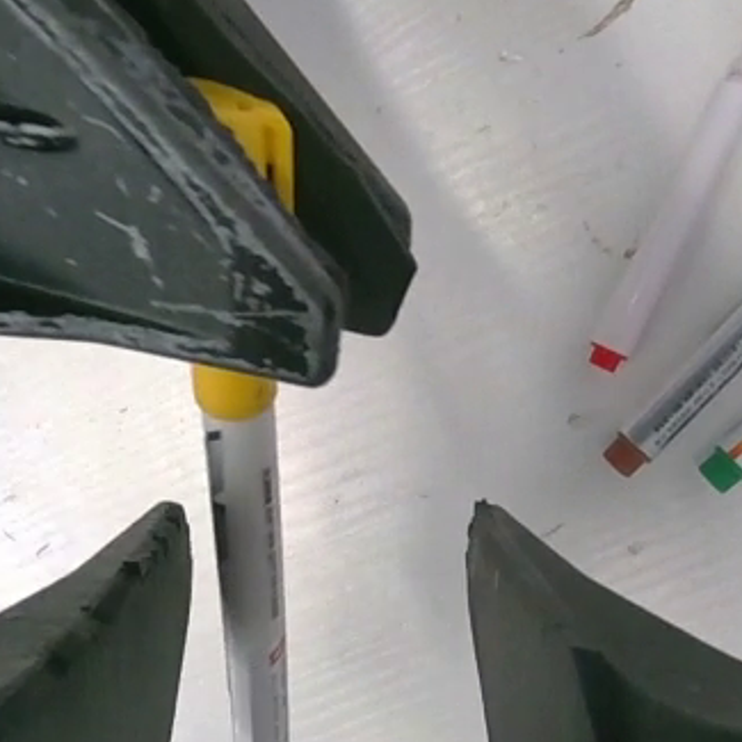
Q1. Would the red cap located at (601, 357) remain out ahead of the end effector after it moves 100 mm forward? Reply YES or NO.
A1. NO

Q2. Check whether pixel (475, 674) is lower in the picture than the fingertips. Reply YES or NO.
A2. YES.

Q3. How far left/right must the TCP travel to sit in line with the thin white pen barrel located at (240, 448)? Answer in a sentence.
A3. Taken left-right from the claw, the thin white pen barrel located at (240, 448) is located 11 mm left.

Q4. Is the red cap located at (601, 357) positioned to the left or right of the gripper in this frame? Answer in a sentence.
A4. In the photo, the red cap located at (601, 357) is found to the right of the gripper.

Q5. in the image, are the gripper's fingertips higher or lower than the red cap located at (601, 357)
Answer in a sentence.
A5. The gripper's fingertips are lower in the image.

